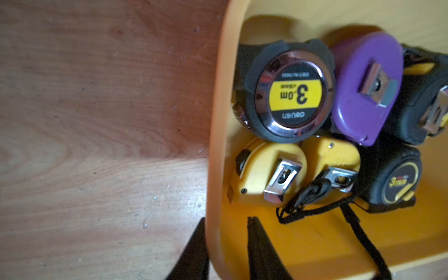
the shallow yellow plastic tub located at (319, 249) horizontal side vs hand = right
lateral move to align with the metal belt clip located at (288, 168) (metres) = right: 0.048
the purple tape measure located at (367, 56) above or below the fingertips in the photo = above
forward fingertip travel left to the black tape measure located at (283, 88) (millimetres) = 34
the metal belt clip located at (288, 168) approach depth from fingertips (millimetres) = 34
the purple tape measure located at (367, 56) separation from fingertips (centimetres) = 14.1
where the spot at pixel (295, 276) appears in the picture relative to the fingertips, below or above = below
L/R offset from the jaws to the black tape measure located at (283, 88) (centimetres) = right: 3.5
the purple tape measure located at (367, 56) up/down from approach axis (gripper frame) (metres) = up: 0.085
